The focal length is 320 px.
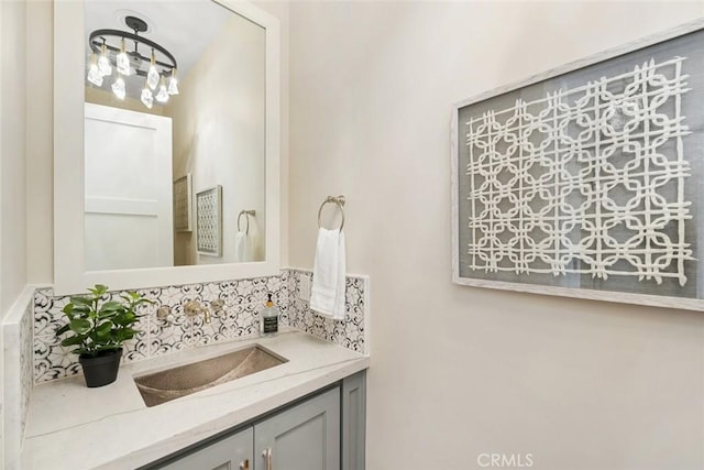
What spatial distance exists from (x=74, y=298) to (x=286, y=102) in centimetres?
123

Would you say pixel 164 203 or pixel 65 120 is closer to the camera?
pixel 65 120

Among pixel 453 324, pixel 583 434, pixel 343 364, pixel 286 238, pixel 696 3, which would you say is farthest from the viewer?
pixel 286 238

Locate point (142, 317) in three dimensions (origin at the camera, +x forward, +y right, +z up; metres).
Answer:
(1.21, -0.79, -0.31)

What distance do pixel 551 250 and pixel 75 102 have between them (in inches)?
60.9

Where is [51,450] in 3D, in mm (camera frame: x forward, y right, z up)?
(705, -663, -475)

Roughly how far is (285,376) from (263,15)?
5.37 ft

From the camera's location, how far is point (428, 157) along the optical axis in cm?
107

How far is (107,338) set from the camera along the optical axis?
102cm

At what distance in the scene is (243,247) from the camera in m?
1.51

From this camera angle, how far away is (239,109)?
1.51 meters

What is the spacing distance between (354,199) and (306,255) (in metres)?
0.42

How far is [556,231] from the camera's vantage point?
2.59 feet

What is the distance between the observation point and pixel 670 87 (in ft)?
2.10

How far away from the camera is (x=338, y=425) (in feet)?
3.99

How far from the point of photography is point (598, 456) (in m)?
0.74

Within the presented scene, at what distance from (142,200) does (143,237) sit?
143 mm

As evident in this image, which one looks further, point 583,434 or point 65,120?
point 65,120

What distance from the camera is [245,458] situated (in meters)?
0.92

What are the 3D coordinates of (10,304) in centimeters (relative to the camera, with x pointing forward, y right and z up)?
(73, -78, -16)

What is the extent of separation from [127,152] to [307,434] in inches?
48.3

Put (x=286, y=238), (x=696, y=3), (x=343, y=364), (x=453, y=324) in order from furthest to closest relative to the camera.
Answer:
(x=286, y=238)
(x=343, y=364)
(x=453, y=324)
(x=696, y=3)
